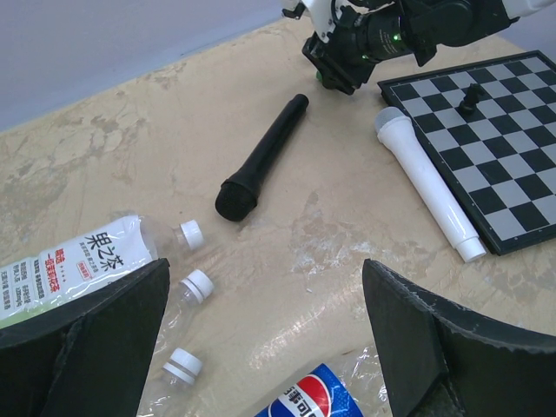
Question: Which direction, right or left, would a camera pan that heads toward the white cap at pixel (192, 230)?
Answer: Left.

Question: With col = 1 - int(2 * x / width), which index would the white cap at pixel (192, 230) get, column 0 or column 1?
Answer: Column 1.

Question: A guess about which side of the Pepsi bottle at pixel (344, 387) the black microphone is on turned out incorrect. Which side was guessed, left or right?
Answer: Right.

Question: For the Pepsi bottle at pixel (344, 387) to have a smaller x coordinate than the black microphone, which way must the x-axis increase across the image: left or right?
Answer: Left.

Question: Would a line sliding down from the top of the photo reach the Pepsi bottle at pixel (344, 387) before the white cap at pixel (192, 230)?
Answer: No.

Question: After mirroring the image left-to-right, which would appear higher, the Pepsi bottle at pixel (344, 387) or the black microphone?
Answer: The black microphone.

